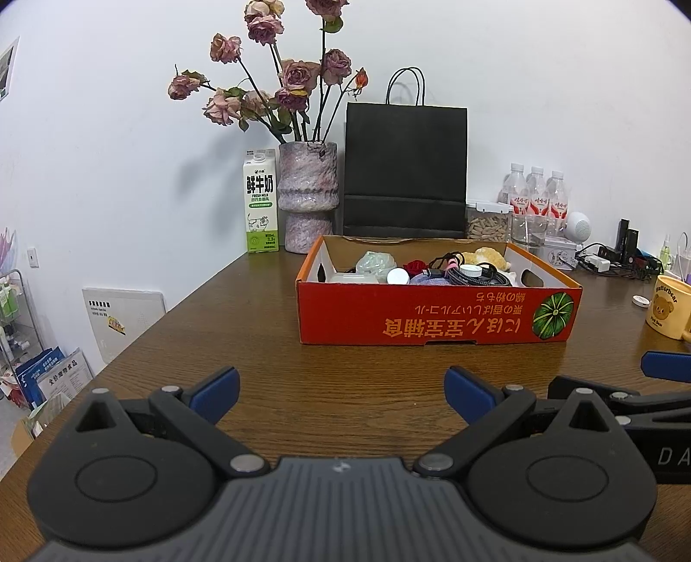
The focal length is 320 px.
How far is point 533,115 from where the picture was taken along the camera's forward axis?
629 mm

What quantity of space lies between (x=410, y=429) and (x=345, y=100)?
71.1cm

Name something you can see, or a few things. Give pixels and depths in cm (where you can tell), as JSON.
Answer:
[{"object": "black paper bag", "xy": [406, 168], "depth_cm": 61.9}, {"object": "red cardboard box", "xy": [436, 317], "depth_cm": 32.0}, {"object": "milk carton", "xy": [261, 201], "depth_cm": 68.3}, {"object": "white round cap", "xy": [397, 276]}]

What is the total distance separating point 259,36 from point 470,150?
53.8 cm

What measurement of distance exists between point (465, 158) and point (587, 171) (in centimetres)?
43.6

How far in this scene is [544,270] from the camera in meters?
0.390

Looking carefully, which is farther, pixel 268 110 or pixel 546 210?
pixel 546 210

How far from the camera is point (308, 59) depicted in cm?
64.3

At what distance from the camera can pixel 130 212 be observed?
826 mm

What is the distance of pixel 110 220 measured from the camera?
33.10 inches

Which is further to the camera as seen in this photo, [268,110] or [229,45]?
[268,110]

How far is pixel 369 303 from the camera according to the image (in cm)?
31.7

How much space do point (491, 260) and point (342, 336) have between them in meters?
0.283

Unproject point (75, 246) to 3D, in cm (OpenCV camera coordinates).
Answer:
(-99.1, -16.0, 88.6)

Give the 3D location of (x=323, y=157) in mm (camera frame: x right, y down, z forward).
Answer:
(-39, -271, 625)

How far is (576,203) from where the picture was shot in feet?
2.267

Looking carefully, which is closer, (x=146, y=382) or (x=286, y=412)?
(x=286, y=412)

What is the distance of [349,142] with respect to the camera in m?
0.612
